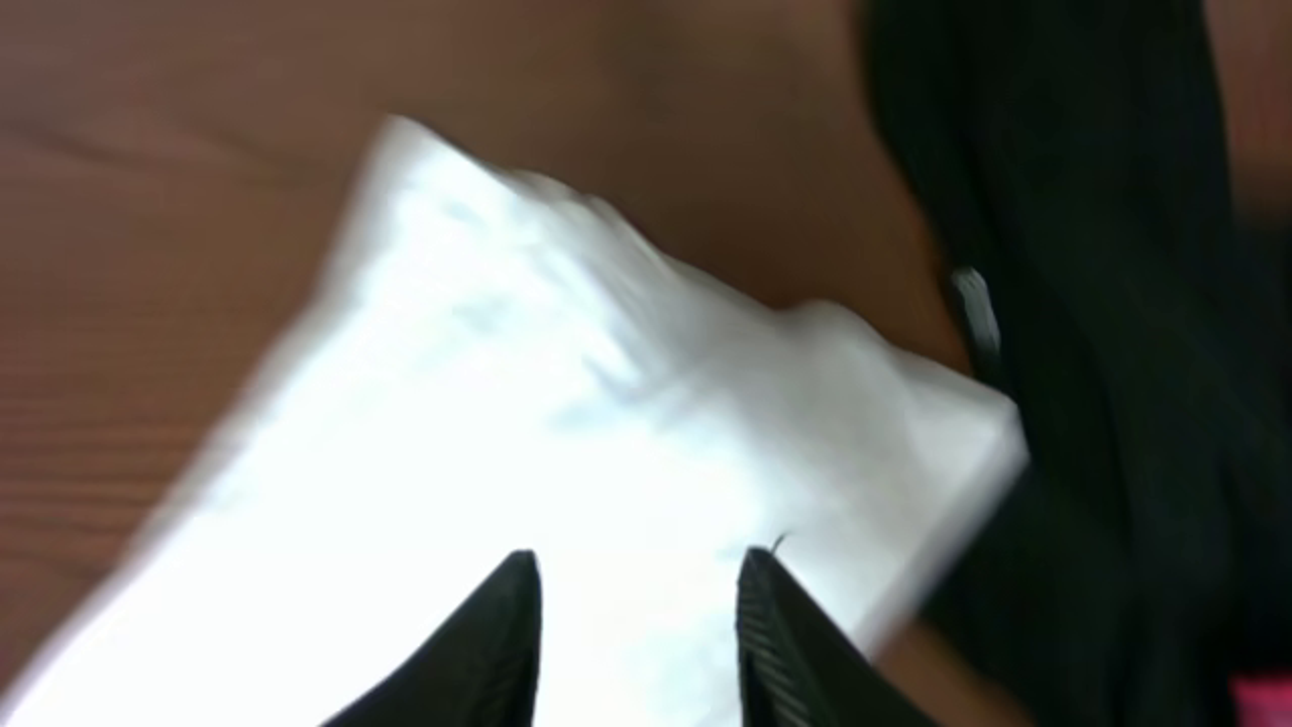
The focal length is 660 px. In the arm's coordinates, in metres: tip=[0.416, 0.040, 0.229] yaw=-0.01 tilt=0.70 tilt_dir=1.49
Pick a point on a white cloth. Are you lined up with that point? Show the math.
White cloth: at (521, 392)
Where the gripper would land, going straight down: (615, 561)
Gap right in the picture ≈ -0.049 m
Gap up in the picture ≈ 0.083 m
Picture right, in the arm's axes = (cos(yaw), sin(yaw)) = (cos(-0.01), sin(-0.01)) = (1.000, -0.010)
Picture up, in the arm's axes = (-sin(yaw), cos(yaw)) = (0.010, 1.000)
Move = gap right × picture right + gap up × picture up = -0.049 × (1.000, -0.010) + 0.083 × (0.010, 1.000) = (-0.048, 0.083) m
Target = tip + move = (0.416, 0.040) + (-0.048, 0.083) = (0.368, 0.123) m
Length of the move = √((-0.048)² + 0.083²) = 0.096 m
Lined up (within 0.02 m)? 0.096 ≥ 0.02, so no
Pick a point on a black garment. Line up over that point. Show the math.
Black garment: at (1115, 596)
Where the gripper would land, going straight down: (615, 561)
Gap right in the picture ≈ 0.235 m
Gap up in the picture ≈ -0.016 m
Picture right, in the arm's axes = (cos(yaw), sin(yaw)) = (cos(-0.01), sin(-0.01)) = (1.000, -0.010)
Picture up, in the arm's axes = (-sin(yaw), cos(yaw)) = (0.010, 1.000)
Move = gap right × picture right + gap up × picture up = 0.235 × (1.000, -0.010) + (-0.016) × (0.010, 1.000) = (0.235, -0.018) m
Target = tip + move = (0.416, 0.040) + (0.235, -0.018) = (0.651, 0.022) m
Length of the move = √(0.235² + (-0.018)²) = 0.236 m
Lined up before the move (within 0.02 m)? 0.236 ≥ 0.02, so no
